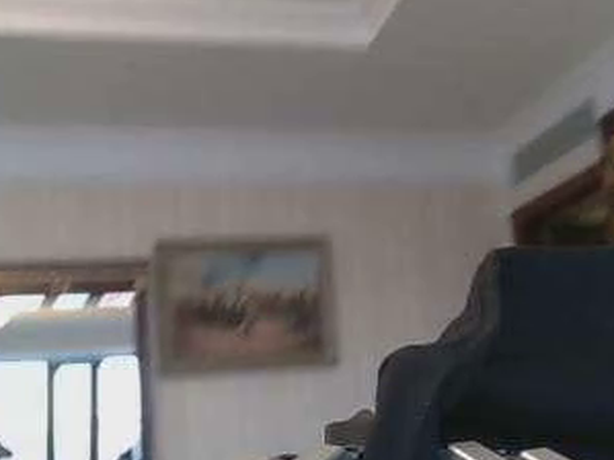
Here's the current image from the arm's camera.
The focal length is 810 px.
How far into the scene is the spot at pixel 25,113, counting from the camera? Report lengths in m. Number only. 3.41
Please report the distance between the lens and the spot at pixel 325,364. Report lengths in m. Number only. 3.67
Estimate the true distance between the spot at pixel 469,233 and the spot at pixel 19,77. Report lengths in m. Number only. 2.17
